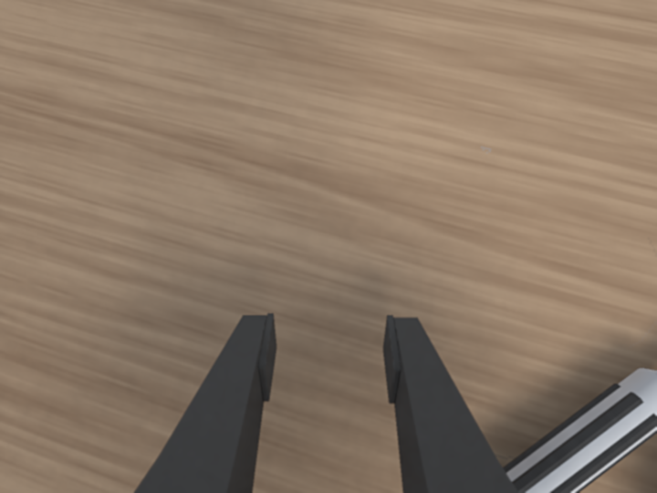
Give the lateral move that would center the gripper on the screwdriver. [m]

right by 0.059

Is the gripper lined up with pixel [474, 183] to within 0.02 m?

No.

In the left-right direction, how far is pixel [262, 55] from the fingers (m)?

left by 0.022

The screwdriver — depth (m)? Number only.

0.096

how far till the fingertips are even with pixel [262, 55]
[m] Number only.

0.075

